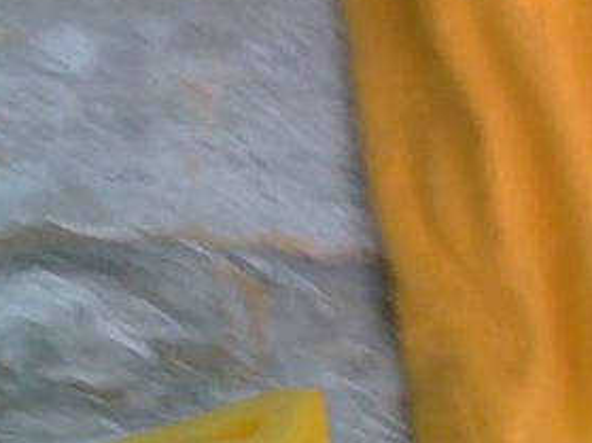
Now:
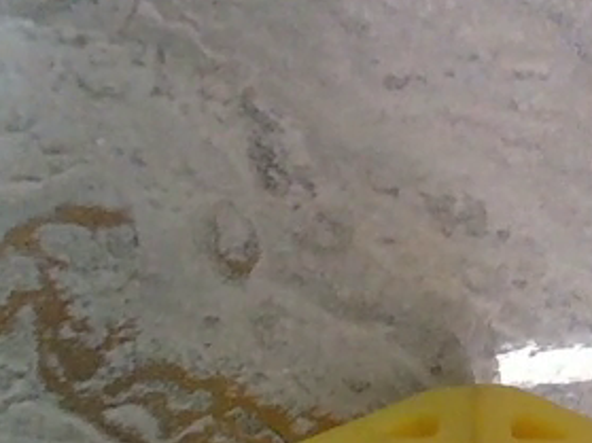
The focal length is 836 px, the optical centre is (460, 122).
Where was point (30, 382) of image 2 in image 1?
out of view
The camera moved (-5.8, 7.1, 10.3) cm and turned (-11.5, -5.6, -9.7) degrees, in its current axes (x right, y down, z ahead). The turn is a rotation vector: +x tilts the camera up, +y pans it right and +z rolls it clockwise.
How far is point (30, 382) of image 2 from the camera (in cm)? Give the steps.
Same point in image 1: out of view, so can't triangulate
Depth ≈ 8.0 cm
